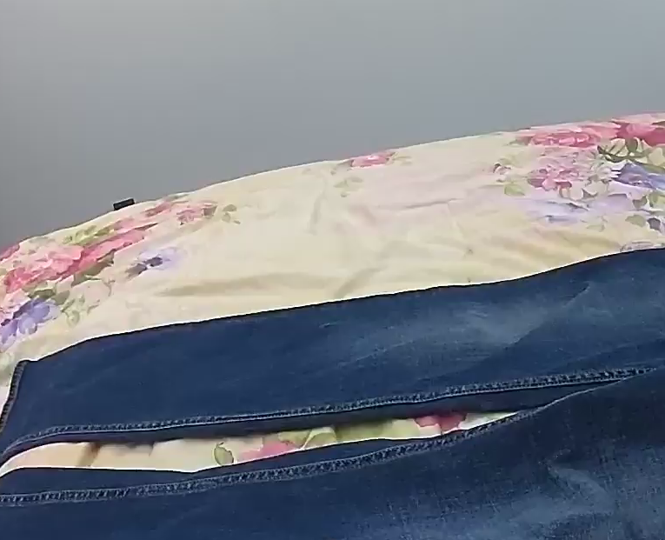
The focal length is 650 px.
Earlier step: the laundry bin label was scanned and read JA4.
Can you tell how much farther the camera is from the cream floral cover at (389, 219) than from the surface at (662, 295)? A rough figure will do. Say it as you would aloud.
twenty-eight centimetres

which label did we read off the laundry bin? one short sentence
The laundry bin label read JA4.

Taking 20 centimetres as the threshold, is the surface at (137, 504) beyond it from the camera?
yes

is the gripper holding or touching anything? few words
no gripper or contact visible

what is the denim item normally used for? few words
wearing on the legs

Say the depth of the surface at (502, 354). A rough figure will do. Say it as you would aloud.
forty-five centimetres

Say the depth of the surface at (71, 439). A rough figure will do. Say it as you would aloud.
fifty centimetres

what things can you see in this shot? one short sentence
A pair of blue jeans lies on a cream floral cover, with a plain grey wall behind and a small dark object at the cover's far edge.

